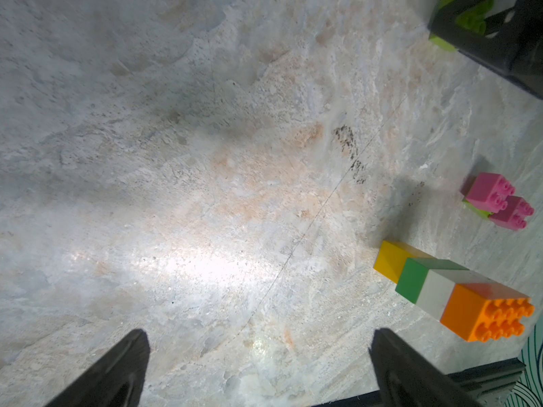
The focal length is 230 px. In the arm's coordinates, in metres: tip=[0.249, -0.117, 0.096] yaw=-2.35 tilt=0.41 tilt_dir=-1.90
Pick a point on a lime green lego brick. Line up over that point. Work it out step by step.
Lime green lego brick: pixel (467, 14)
Going straight down, the gripper lands at: (218, 246)
Gap right in the picture ≈ 0.195 m
Gap up in the picture ≈ 0.156 m
Picture right, in the arm's axes = (cos(yaw), sin(yaw)) = (cos(-2.35), sin(-2.35)) = (-0.703, -0.711)
Picture up, in the arm's axes = (-sin(yaw), cos(yaw)) = (0.711, -0.703)
Move = gap right · picture right + gap up · picture up = 0.195 · (-0.703, -0.711) + 0.156 · (0.711, -0.703) = (-0.026, -0.248) m
Target = tip + move = (0.249, -0.117) + (-0.026, -0.248) = (0.223, -0.365) m
Distance to move = √((-0.026)² + (-0.248)²) = 0.249 m
Lined up already (within 0.02 m)? 0.249 ≥ 0.02, so no
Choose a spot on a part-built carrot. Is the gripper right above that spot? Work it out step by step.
Part-built carrot: pixel (489, 200)
Going straight down, the gripper lands at: (218, 246)
Gap right in the picture ≈ 0.289 m
Gap up in the picture ≈ 0.010 m
Picture right, in the arm's axes = (cos(yaw), sin(yaw)) = (cos(-2.35), sin(-2.35)) = (-0.703, -0.711)
Picture up, in the arm's axes = (-sin(yaw), cos(yaw)) = (0.711, -0.703)
Move = gap right · picture right + gap up · picture up = 0.289 · (-0.703, -0.711) + 0.010 · (0.711, -0.703) = (-0.196, -0.213) m
Target = tip + move = (0.249, -0.117) + (-0.196, -0.213) = (0.053, -0.330) m
Distance to move = √((-0.196)² + (-0.213)²) = 0.289 m
Lined up (within 0.02 m)? 0.289 ≥ 0.02, so no
